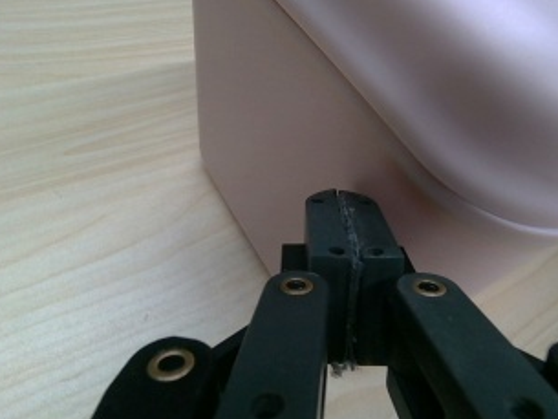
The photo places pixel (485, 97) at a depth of 6.6 cm.
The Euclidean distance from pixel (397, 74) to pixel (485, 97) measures 1.7 cm.
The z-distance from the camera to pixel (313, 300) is 6.9 cm.
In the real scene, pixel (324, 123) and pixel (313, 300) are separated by 4.9 cm, point to point.
